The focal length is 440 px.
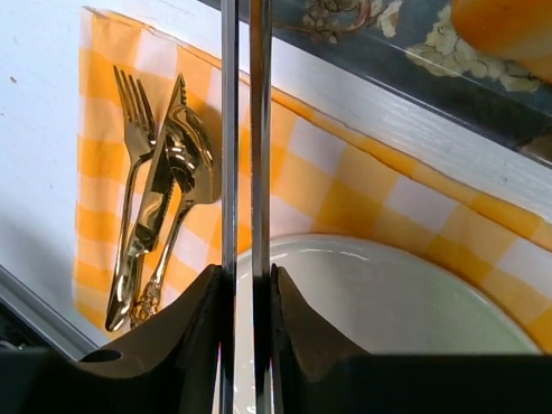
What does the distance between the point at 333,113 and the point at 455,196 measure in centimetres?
6.3

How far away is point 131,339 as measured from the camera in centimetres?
8.3

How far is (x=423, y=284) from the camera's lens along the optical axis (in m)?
0.191

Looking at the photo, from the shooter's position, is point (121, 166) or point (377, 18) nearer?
point (377, 18)

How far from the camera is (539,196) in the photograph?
0.549ft

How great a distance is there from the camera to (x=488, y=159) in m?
0.172

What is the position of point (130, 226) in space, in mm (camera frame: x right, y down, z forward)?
(-98, 13, 292)

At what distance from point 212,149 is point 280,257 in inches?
2.49

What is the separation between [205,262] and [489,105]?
17.4 cm

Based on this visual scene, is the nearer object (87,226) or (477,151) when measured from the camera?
(477,151)

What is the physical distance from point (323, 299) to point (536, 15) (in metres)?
0.159

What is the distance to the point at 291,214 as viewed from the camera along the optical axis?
22.0cm

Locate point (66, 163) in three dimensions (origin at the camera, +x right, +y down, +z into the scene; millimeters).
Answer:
(-151, -31, 313)

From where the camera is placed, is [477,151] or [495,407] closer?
[495,407]

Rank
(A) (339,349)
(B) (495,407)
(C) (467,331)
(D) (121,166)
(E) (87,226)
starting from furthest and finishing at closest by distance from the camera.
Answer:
(E) (87,226)
(D) (121,166)
(C) (467,331)
(A) (339,349)
(B) (495,407)

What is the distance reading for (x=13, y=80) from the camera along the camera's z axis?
12.22 inches

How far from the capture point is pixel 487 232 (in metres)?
0.173

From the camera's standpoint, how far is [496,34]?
4.32 inches

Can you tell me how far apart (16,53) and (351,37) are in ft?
0.795

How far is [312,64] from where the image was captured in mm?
194

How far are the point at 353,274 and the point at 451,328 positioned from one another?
1.93 inches

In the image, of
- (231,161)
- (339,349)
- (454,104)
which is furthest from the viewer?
(454,104)

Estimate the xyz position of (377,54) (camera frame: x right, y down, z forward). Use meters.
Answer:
(0.040, -0.060, 0.176)
